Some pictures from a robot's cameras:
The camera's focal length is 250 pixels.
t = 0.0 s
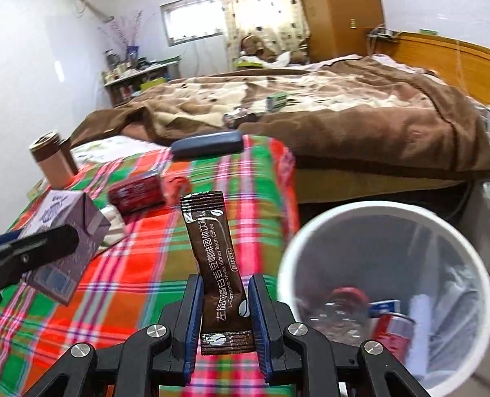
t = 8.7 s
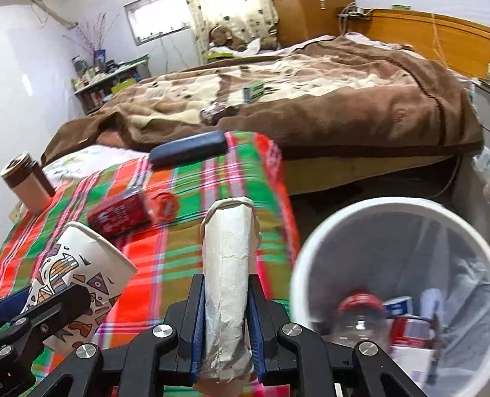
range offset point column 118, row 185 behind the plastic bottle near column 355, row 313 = 19.1 cm
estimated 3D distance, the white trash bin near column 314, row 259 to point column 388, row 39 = 180.9 cm
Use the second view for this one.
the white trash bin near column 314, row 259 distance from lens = 22.5 cm
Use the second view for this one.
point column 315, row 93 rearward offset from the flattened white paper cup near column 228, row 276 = 70.0 cm
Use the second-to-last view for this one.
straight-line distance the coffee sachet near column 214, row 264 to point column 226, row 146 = 36.4 cm
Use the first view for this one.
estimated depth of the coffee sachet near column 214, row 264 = 11.7 cm
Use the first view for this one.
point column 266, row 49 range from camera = 227.5 cm
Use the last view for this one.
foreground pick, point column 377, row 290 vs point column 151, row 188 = Point column 377, row 290
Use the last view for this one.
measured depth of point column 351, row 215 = 25.5 cm
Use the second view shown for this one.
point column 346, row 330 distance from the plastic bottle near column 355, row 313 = 2.1 cm
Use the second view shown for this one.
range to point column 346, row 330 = 21.6 cm
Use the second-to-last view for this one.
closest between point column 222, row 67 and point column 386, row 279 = Point column 386, row 279
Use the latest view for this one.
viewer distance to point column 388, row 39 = 125.1 cm
